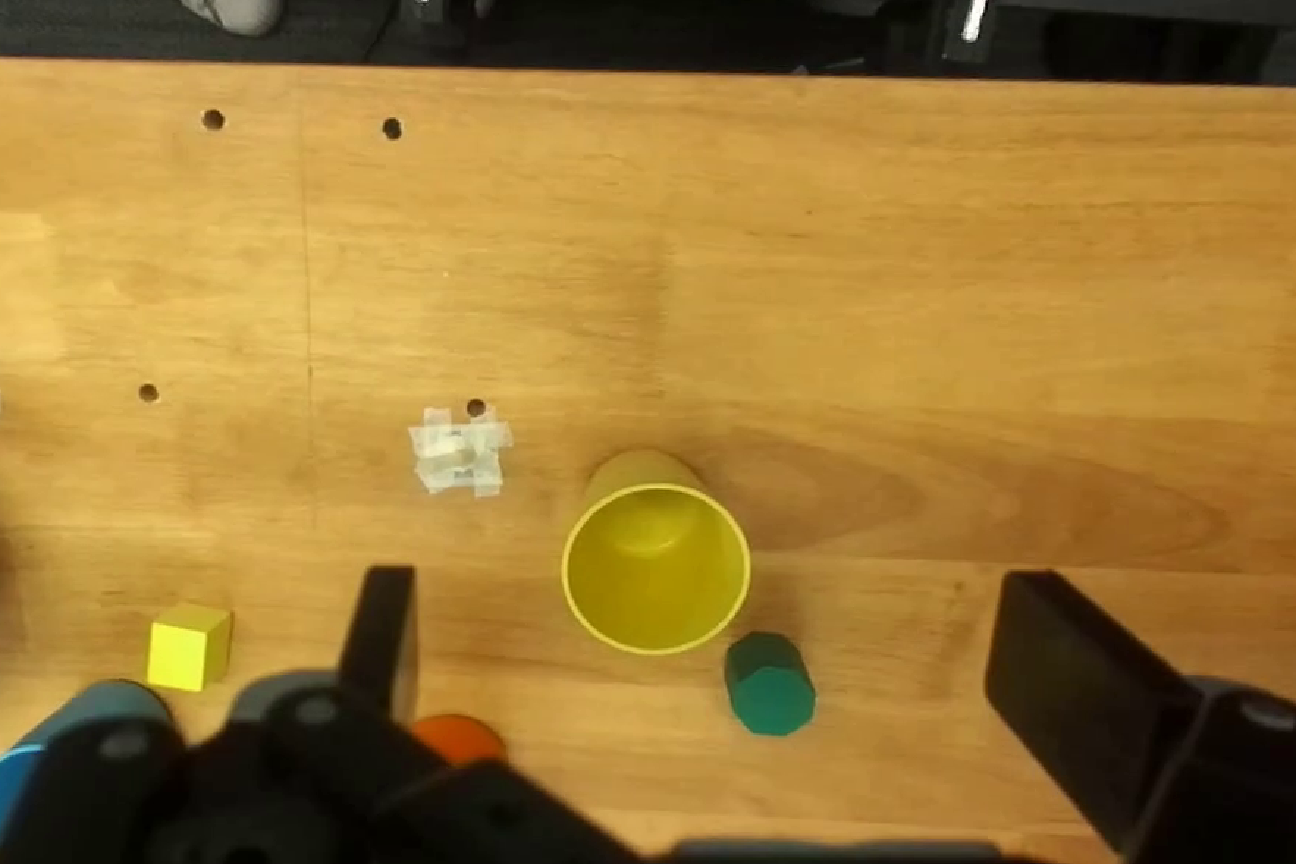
the green block, width
About 1.5 in.
If I'm looking through this camera, how far away is the green block?
Looks like 20.1 in.
